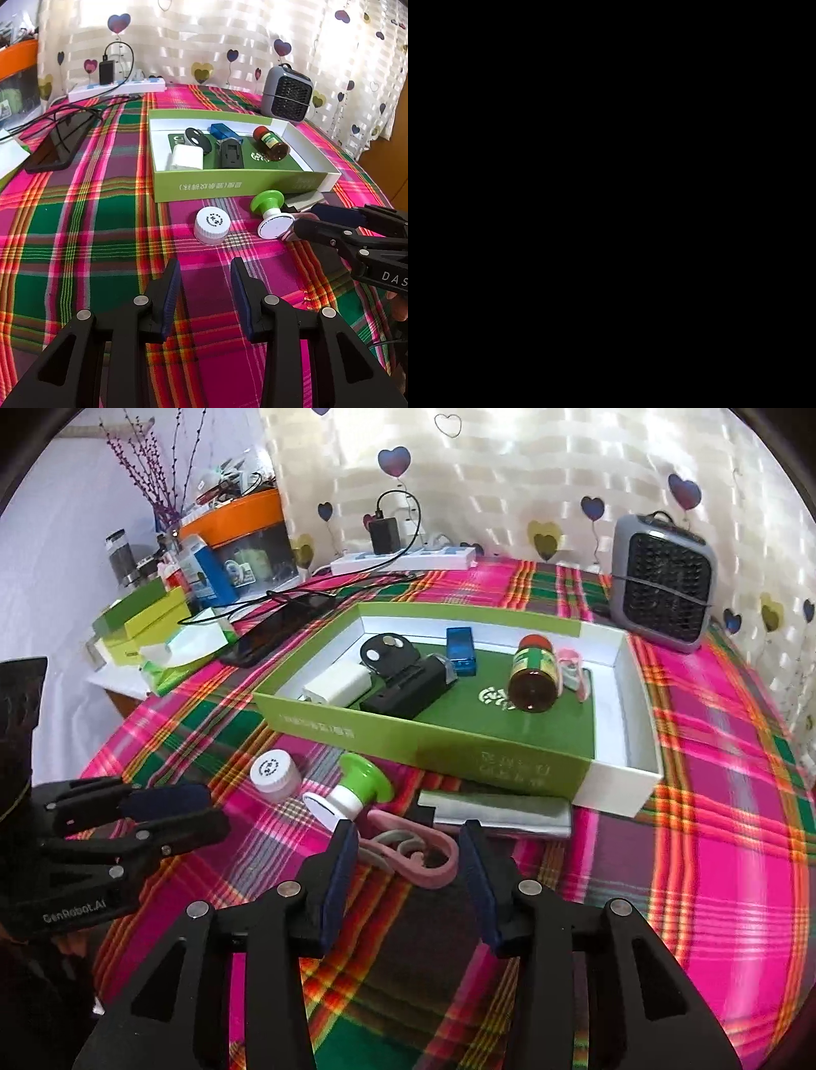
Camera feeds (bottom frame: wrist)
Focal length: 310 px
Query: The white adapter near <336, 685> is how far from the camera (m)?
Result: Approximately 0.204 metres.
Query: The white jar near <275, 774> is how far from the camera (m)?
Result: Approximately 0.162 metres.
Query: The black block near <408, 691> is how far from the camera (m)?
Result: Approximately 0.188 metres.
